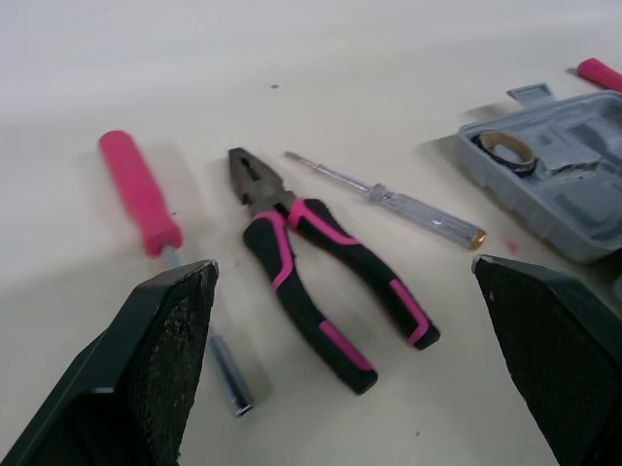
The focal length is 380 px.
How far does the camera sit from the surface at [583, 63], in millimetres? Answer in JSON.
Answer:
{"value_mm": 399}
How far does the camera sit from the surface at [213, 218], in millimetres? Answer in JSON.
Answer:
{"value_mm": 211}
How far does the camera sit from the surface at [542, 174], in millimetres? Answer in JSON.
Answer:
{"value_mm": 259}
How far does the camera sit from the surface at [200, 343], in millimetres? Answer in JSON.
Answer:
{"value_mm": 90}
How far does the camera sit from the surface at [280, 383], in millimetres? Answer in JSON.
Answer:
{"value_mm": 155}
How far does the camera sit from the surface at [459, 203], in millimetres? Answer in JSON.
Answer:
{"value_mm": 243}
